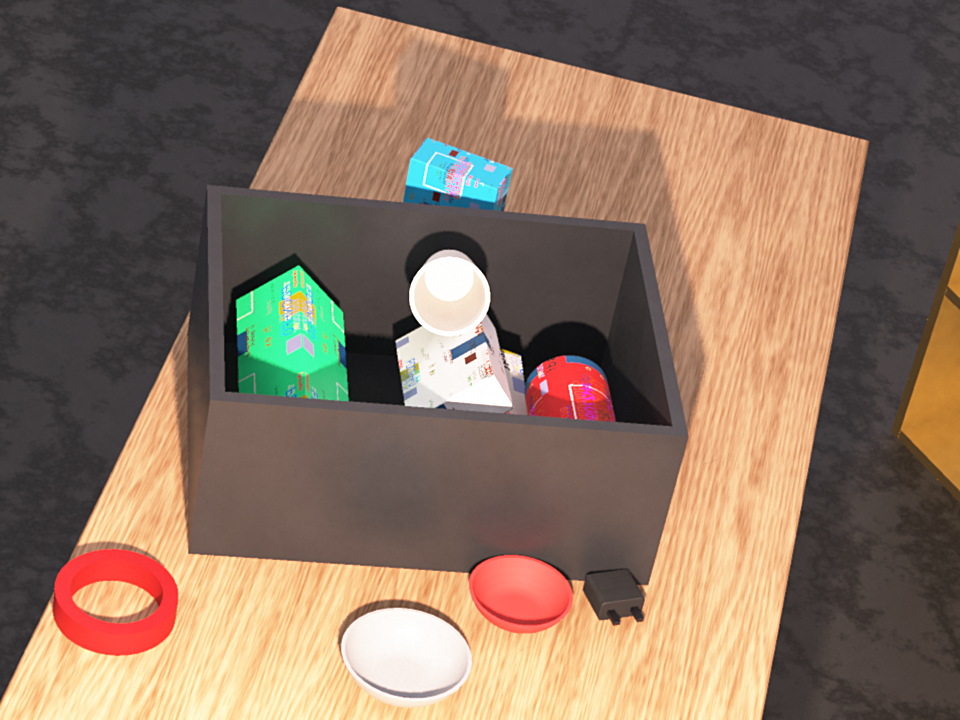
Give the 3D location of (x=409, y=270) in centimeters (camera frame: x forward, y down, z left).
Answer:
(274.5, -8.1, 6.4)

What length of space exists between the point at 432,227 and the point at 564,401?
0.232 metres

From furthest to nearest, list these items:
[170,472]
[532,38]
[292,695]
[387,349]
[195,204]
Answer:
[532,38], [195,204], [387,349], [170,472], [292,695]

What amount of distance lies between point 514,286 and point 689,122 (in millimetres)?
516

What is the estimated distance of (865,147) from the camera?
322.7 centimetres

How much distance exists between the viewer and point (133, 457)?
264.0cm

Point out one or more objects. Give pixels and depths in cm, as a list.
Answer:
- box (454, 370): 257.4 cm
- cup (449, 294): 270.8 cm

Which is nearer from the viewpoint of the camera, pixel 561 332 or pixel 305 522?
pixel 305 522

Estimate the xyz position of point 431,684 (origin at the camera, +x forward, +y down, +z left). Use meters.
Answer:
(2.474, 0.266, 0.040)

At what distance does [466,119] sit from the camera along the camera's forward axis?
3.143 m

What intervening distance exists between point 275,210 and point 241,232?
0.127 feet

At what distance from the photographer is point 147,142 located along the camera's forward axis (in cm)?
416.8

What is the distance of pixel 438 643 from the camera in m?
2.496

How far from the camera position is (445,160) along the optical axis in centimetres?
277.2

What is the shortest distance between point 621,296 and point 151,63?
1.706 metres

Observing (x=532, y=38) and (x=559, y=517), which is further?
(x=532, y=38)

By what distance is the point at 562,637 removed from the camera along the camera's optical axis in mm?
2550

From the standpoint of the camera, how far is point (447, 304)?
269.9cm
